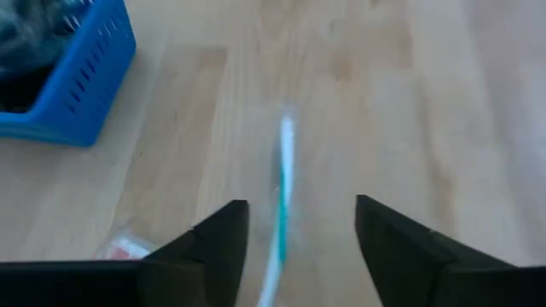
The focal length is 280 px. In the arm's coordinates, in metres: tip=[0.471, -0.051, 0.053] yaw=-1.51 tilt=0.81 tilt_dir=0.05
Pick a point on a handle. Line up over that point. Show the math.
Handle: at (283, 209)
Where the gripper would land: (291, 232)
Offset right in the image ≈ -0.005 m
Offset up in the image ≈ 0.013 m
Image right, in the arm's axes = (cos(yaw), sin(yaw)) = (cos(-1.51), sin(-1.51)) = (0.061, -0.998)
Image up, in the arm's axes = (-sin(yaw), cos(yaw)) = (0.998, 0.061)
Move = offset right * image right + offset up * image up = -0.005 * (0.061, -0.998) + 0.013 * (0.998, 0.061) = (0.013, 0.006) m
New position = tip + move = (0.471, -0.051) + (0.013, 0.006) = (0.484, -0.045) m
Length of the move = sqrt(0.013^2 + 0.006^2) = 0.014 m
Lined up before moving (within 0.02 m)? 0.014 < 0.02, so yes
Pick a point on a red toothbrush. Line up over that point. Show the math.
Red toothbrush: at (128, 247)
Where the gripper would land: (291, 232)
Offset right in the image ≈ -0.094 m
Offset up in the image ≈ -0.008 m
Image right, in the arm's axes = (cos(yaw), sin(yaw)) = (cos(-1.51), sin(-1.51)) = (0.061, -0.998)
Image up, in the arm's axes = (-sin(yaw), cos(yaw)) = (0.998, 0.061)
Move = offset right * image right + offset up * image up = -0.094 * (0.061, -0.998) + (-0.008) * (0.998, 0.061) = (-0.014, 0.093) m
New position = tip + move = (0.471, -0.051) + (-0.014, 0.093) = (0.457, 0.042) m
Length of the move = sqrt((-0.014)^2 + 0.093^2) = 0.094 m
Lined up before moving (within 0.02 m)? 0.094 >= 0.02, so no
